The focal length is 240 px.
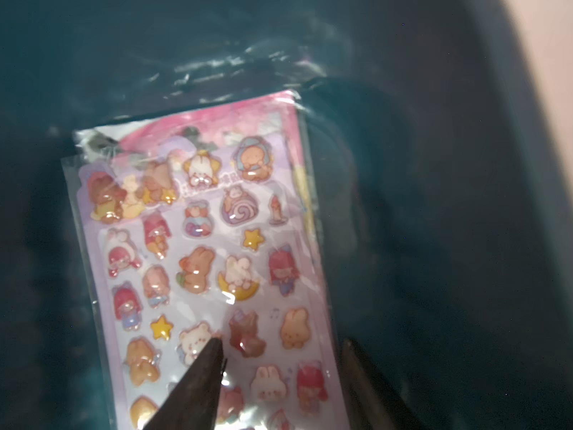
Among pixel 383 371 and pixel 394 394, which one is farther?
pixel 383 371

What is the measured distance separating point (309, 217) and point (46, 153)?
107mm

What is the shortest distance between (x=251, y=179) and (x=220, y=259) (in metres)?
0.04

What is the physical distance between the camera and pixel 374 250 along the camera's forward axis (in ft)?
0.33

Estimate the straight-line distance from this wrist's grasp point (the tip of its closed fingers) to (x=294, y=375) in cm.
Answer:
1.2

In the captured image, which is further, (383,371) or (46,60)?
(383,371)

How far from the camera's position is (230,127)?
101 mm

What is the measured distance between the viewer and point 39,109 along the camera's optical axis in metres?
0.08

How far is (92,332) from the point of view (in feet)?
0.35

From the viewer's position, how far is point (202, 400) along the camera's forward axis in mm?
67

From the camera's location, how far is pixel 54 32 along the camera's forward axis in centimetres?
6.0

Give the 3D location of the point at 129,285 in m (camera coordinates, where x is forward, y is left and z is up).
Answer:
(0.106, 0.071, -0.030)

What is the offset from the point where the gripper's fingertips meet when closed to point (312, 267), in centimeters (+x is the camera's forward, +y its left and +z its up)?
(0.5, -1.3, 3.0)

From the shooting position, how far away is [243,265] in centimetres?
10.3

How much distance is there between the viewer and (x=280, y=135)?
10.0 centimetres

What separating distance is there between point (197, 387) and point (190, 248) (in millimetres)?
51

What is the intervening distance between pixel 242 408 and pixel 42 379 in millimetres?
82

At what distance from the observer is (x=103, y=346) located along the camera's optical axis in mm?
106

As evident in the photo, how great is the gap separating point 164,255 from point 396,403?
9.7 cm

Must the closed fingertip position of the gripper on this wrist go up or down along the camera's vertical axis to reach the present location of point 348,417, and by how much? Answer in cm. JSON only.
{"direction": "down", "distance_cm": 2.1}

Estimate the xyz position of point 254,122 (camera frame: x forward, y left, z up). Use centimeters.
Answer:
(10.0, 1.4, 3.6)

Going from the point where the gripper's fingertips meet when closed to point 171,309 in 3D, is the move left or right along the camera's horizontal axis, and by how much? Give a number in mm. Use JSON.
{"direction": "left", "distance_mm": 49}

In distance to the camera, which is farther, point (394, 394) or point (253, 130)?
point (253, 130)

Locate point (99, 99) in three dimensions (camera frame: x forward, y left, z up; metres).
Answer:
(0.089, 0.071, 0.041)
